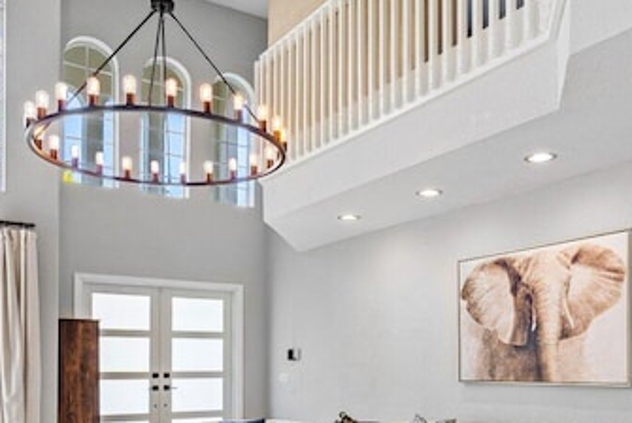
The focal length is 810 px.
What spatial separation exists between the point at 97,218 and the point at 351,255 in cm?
275

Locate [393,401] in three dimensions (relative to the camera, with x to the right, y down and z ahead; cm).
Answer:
(74, 180, 770)

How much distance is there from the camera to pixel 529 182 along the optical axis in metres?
6.17

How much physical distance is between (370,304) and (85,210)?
3.18m

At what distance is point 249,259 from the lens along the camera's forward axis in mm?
9905

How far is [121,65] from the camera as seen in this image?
9.24 metres

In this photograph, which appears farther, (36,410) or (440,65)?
(36,410)

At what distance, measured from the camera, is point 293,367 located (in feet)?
30.7

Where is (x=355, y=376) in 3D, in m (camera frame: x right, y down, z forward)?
(0.40, 1.67, 8.22)

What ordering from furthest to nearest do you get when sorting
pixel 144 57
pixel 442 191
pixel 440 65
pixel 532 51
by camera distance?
pixel 144 57
pixel 442 191
pixel 440 65
pixel 532 51

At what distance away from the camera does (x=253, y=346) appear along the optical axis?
9.84 m

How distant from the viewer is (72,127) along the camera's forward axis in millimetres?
8845

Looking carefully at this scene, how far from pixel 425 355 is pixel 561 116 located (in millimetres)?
3287

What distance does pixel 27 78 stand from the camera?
7953 millimetres

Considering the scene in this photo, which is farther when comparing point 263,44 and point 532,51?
point 263,44

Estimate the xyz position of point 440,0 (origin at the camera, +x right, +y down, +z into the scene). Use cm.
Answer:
(88, -149, 576)

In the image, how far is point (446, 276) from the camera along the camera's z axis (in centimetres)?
715

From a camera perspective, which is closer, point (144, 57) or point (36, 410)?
point (36, 410)

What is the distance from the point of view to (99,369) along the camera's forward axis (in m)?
8.42

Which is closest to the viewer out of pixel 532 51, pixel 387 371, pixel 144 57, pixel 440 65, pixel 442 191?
pixel 532 51

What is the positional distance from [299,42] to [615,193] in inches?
120

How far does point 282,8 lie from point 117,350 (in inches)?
160

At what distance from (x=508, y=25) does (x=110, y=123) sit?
547 cm
